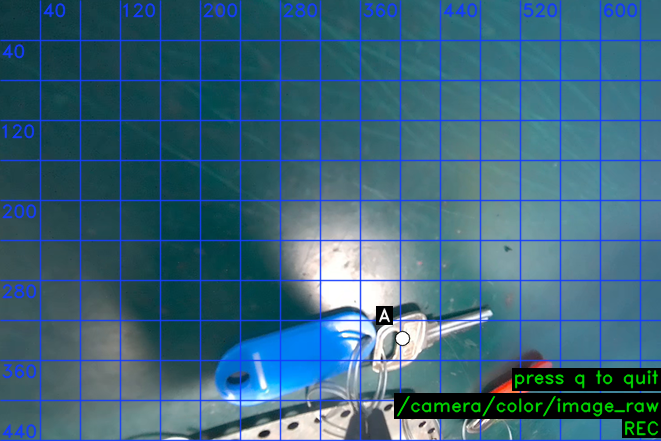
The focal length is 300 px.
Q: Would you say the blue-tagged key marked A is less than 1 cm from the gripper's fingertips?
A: no
